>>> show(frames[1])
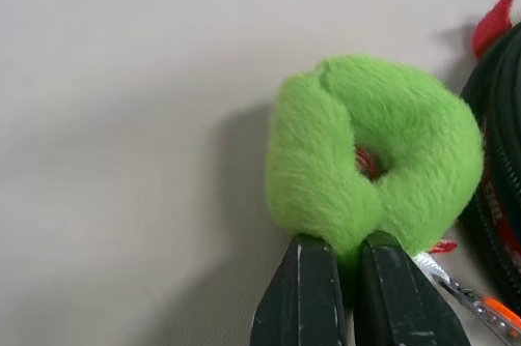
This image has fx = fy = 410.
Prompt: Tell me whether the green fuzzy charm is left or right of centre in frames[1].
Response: Right.

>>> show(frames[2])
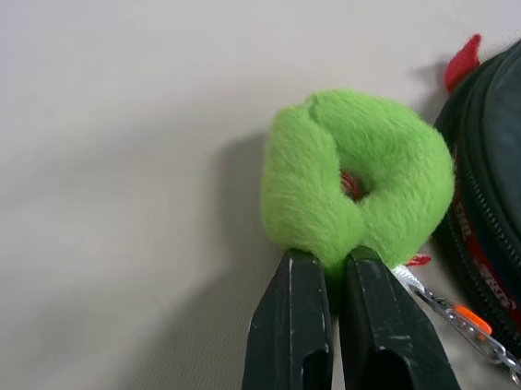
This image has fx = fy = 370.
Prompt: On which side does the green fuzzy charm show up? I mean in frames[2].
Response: Right.

